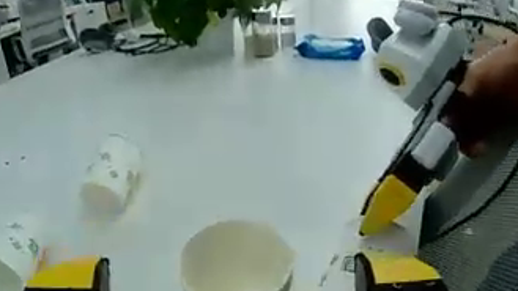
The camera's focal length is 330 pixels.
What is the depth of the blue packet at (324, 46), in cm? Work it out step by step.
True size ≈ 17.5 cm
Opposite edges: (296, 45), (364, 49)
Size in the image = √((364 - 296)² + (49 - 45)²) = 68 px
Depth = focal length × true size / size in the image = 330 × 17.5 / 68 = 84.9 cm
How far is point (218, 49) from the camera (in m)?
0.904
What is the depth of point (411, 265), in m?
0.084
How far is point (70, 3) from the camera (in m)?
3.640
